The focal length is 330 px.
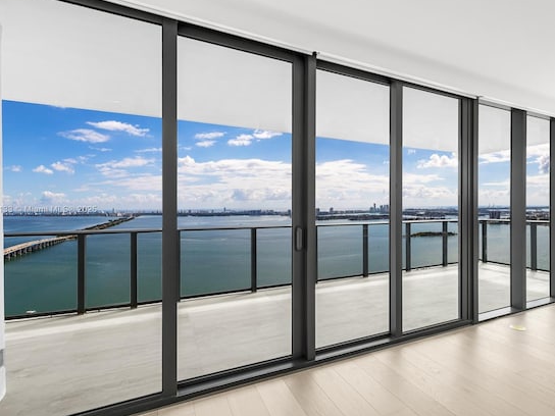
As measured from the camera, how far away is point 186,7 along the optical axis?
2.23 metres

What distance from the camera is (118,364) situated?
2.75m

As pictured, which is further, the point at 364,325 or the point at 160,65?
the point at 364,325

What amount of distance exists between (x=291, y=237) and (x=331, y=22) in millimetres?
1707

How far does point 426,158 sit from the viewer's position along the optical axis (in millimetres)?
4506

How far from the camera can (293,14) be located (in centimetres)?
243

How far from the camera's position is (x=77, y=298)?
3.80 meters

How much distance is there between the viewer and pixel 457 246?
12.1ft

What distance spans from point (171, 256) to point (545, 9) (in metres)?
3.15

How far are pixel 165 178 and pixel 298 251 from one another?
1171 mm

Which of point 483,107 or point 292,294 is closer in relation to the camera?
point 292,294

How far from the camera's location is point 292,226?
110 inches

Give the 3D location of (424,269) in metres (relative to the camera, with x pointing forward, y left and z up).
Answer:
(5.99, -2.71, -1.13)

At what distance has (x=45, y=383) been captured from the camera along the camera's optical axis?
2454 mm

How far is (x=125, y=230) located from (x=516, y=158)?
4720 millimetres

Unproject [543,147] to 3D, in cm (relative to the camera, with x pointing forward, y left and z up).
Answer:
(462, -382, 87)

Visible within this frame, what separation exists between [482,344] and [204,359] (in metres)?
2.60

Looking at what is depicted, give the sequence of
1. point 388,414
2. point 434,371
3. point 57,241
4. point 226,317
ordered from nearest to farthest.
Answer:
point 388,414, point 434,371, point 57,241, point 226,317

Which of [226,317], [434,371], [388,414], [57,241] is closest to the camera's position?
[388,414]

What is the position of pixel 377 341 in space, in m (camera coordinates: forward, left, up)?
(3.12, -0.96, -1.26)

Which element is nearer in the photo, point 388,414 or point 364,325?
point 388,414

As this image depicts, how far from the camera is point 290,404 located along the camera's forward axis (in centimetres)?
221

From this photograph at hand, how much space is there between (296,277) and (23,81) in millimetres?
2716
